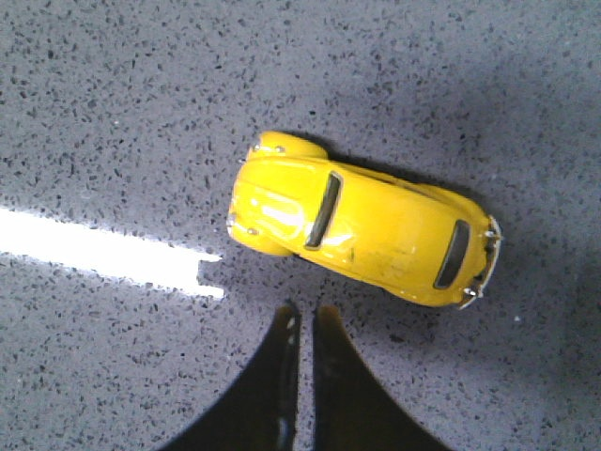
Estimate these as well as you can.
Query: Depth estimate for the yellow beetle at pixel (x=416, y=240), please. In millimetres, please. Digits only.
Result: 164
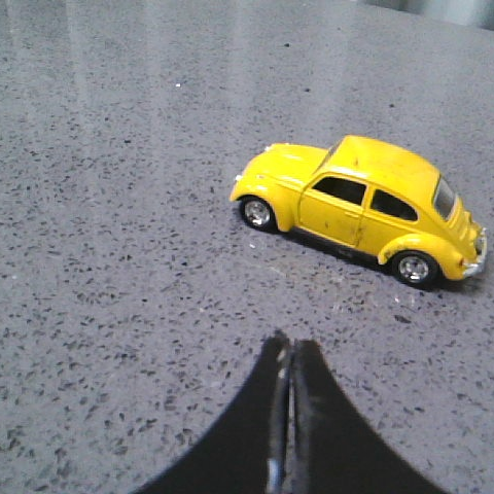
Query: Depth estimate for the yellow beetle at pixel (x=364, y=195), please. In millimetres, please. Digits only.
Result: 195
